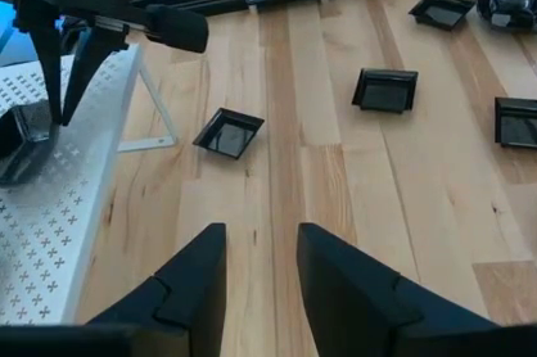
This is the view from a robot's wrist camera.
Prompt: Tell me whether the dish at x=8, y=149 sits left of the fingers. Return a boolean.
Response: true

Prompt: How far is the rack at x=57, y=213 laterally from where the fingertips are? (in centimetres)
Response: Looks like 13.0 centimetres left.

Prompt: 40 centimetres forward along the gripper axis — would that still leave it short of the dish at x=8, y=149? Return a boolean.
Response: false

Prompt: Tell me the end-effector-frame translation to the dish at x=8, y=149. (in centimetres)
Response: You'd move 17.9 centimetres left, 3.7 centimetres down and 20.9 centimetres forward.

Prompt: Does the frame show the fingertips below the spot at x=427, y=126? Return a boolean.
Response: True.

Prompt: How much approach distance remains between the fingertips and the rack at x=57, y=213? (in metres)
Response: Roughly 0.169 metres.

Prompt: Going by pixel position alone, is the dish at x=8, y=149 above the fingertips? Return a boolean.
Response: True.

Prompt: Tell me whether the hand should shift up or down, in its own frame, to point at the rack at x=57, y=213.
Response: Move down.

